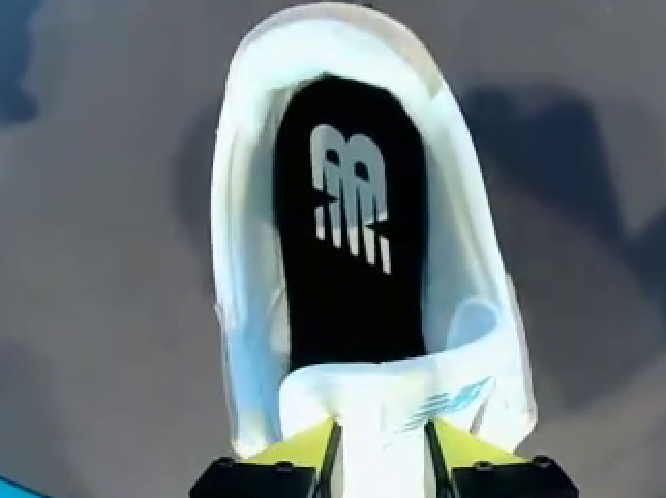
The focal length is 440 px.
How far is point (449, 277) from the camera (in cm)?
15.1
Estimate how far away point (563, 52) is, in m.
0.199
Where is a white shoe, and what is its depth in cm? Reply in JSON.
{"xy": [362, 290], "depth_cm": 17.6}
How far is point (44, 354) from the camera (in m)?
0.222
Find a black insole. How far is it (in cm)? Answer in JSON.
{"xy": [350, 156], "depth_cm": 16.5}
